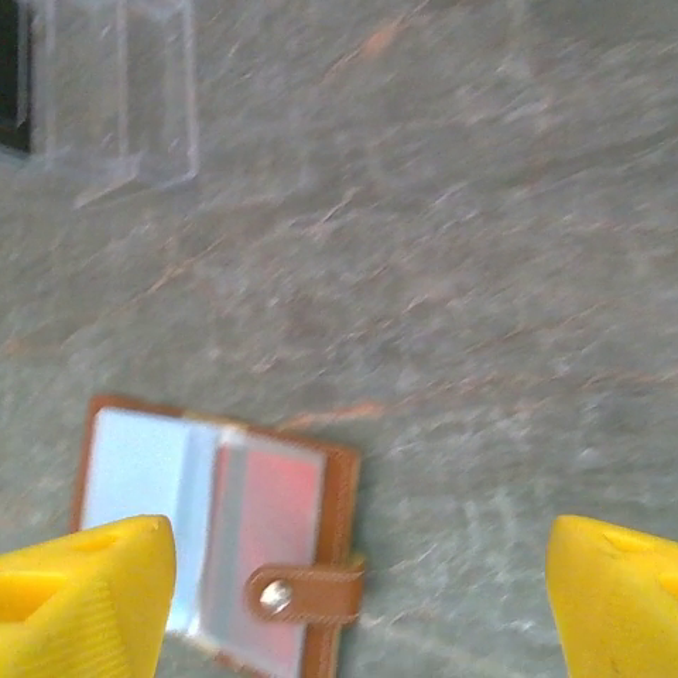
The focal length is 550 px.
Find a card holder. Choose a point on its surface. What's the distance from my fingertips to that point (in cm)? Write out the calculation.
Where the fingertips would meet: pixel (361, 542), depth ≈ 9.3 cm
Card holder: pixel (257, 500), depth ≈ 24.0 cm
Ahead = object depth - fingertip depth = 24.0 - 9.3 = 14.7 cm
Right of the fingertips ≈ -4.4 cm
Down from the fingertips ≈ 3.7 cm
Straight-line distance = √(ahead² + right² + down²) = √(14.7² + (-4.4)² + 3.7²) = 15.8 cm
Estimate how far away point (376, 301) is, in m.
0.238
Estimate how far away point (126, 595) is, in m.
0.076
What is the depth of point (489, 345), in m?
0.217
